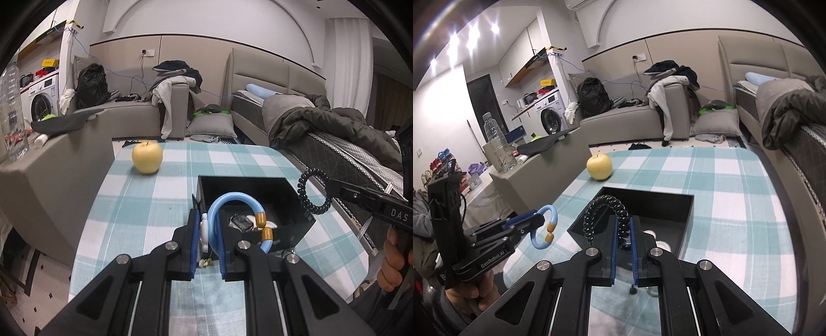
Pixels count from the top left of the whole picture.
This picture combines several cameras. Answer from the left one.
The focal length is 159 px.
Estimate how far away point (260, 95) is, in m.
1.398
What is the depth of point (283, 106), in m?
0.847
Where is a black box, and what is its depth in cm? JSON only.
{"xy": [281, 196], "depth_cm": 29.0}
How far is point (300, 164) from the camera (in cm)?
77.2
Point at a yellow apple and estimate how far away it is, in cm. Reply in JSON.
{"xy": [147, 157], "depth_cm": 33.3}
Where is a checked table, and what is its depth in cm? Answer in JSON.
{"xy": [145, 207], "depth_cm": 28.3}
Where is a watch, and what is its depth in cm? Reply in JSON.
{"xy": [241, 221], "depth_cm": 25.8}
